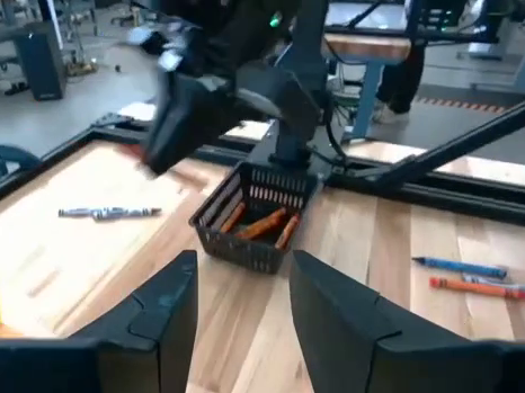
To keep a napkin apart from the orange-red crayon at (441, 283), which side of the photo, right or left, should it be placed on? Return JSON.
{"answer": "left"}
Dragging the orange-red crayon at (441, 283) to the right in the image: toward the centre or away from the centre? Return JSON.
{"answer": "away from the centre"}
